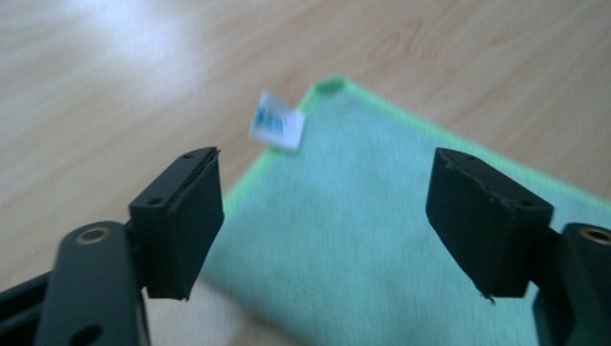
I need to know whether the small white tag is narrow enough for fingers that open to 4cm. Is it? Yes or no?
Yes.
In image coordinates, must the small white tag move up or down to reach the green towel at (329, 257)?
down
